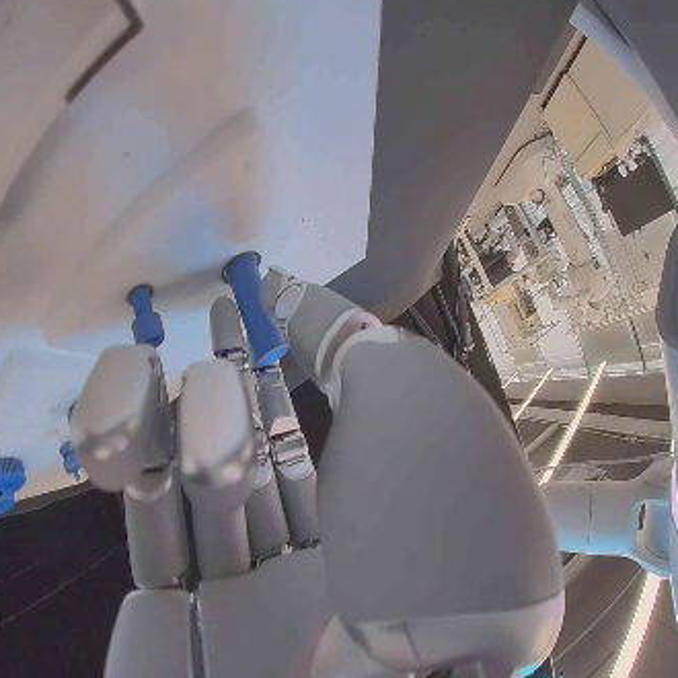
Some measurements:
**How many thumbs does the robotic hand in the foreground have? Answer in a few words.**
One thumb

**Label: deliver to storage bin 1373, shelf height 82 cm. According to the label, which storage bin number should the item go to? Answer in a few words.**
Bin 1373

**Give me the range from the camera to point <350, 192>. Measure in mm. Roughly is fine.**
146 mm

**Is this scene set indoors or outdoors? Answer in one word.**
Indoors

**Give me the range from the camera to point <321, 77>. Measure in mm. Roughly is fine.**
80 mm

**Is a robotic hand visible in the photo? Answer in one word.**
Yes

